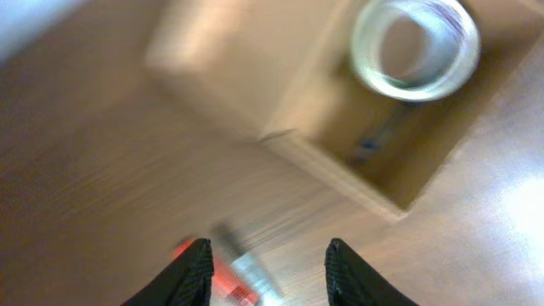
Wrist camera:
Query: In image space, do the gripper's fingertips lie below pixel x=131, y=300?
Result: No.
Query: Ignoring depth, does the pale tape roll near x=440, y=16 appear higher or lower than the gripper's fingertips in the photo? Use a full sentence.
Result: The pale tape roll near x=440, y=16 is higher in the photo.
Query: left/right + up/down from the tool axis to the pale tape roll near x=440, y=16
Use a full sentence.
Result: The end effector points straight at the pale tape roll near x=440, y=16 after shifting 15.6 cm right and 7.5 cm up.
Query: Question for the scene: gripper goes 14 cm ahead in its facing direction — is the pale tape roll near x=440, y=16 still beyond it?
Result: Yes.
